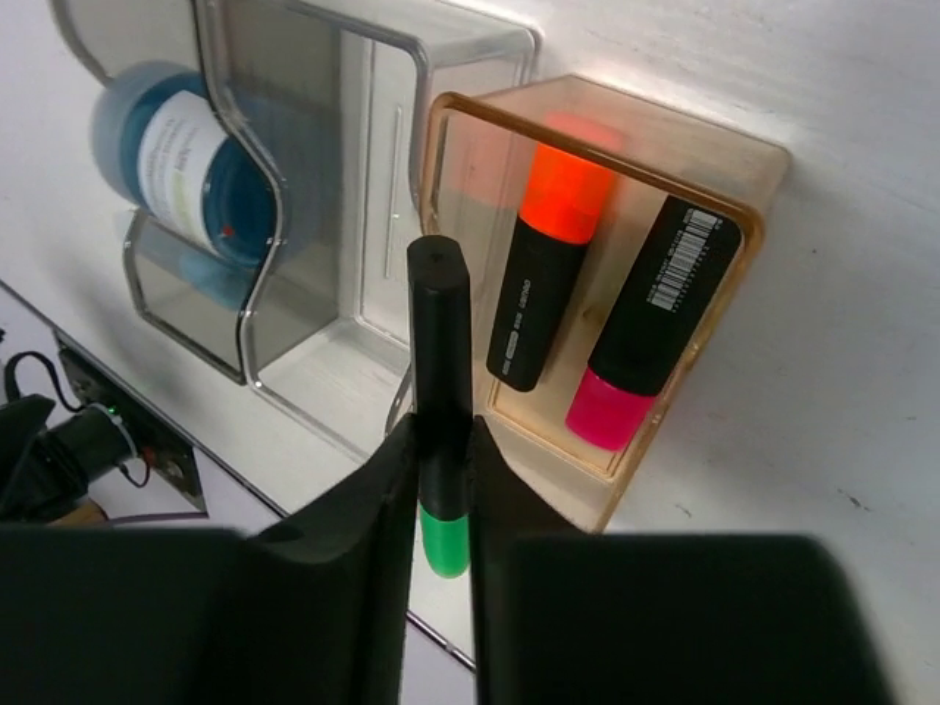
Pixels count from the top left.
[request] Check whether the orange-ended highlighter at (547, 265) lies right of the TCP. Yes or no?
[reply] yes
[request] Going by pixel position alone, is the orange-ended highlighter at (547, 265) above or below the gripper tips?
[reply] above
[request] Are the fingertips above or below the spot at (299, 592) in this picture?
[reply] above
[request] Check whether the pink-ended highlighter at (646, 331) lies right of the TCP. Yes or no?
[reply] yes
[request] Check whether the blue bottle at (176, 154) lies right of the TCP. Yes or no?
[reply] no
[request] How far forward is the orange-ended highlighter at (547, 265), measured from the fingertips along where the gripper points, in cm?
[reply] 6.5
